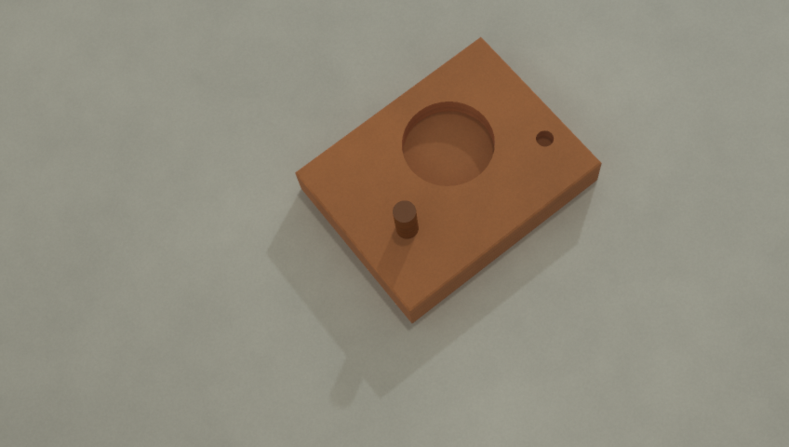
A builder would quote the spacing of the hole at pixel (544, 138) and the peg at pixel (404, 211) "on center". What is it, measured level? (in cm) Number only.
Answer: 4.9
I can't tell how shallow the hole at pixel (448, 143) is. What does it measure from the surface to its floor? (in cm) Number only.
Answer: 0.7
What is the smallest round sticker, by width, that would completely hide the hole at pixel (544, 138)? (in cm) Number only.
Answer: 0.5
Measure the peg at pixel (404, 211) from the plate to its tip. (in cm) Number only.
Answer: 1.3
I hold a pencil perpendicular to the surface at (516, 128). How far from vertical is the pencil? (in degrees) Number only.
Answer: 0
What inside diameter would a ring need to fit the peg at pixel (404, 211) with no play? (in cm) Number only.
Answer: 0.7
